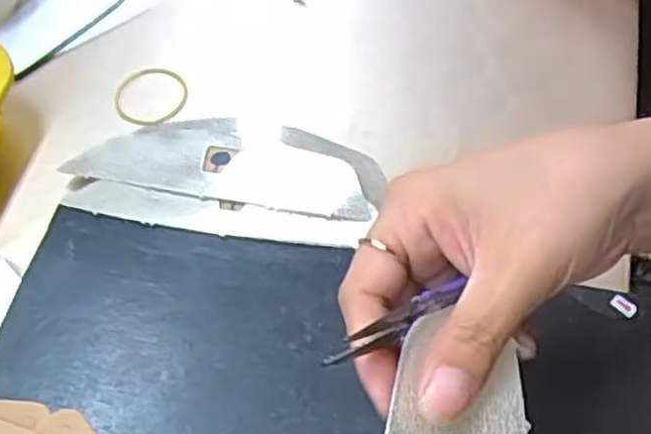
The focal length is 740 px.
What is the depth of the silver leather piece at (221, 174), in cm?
41.7
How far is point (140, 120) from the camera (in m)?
0.464
